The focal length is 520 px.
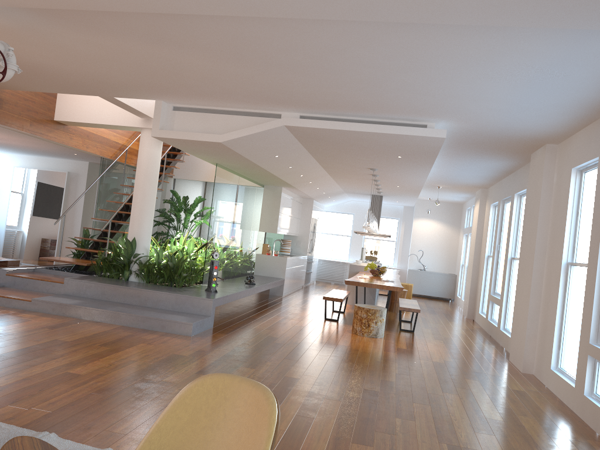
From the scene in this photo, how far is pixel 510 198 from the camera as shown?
8.69 m

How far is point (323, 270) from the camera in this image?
1577 centimetres

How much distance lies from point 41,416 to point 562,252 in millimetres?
5026

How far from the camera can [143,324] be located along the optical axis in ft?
19.9

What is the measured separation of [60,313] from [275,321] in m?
2.91

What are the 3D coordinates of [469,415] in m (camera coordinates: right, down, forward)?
(1.37, 1.55, 4.21)

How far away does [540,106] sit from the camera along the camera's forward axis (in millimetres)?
4703

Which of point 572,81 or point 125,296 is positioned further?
point 125,296

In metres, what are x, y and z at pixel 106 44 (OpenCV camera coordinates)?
(-1.64, -1.53, 4.39)

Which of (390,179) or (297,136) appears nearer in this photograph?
(297,136)

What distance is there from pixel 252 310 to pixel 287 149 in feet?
9.19

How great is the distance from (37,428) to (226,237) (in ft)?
19.7

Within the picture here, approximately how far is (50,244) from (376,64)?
9.33 meters

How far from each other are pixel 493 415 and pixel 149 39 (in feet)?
13.6

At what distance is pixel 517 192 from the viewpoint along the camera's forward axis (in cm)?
798

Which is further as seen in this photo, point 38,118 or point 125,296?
point 38,118

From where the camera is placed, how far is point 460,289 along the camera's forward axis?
537 inches

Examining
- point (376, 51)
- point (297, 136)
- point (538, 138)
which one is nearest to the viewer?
point (376, 51)

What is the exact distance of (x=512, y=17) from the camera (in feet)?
9.43

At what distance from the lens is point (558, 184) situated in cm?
590

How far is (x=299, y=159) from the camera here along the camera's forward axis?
7975 millimetres

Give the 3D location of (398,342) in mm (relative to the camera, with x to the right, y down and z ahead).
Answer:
(1349, 1605, 7099)

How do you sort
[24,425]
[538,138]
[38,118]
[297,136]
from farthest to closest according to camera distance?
1. [38,118]
2. [297,136]
3. [538,138]
4. [24,425]
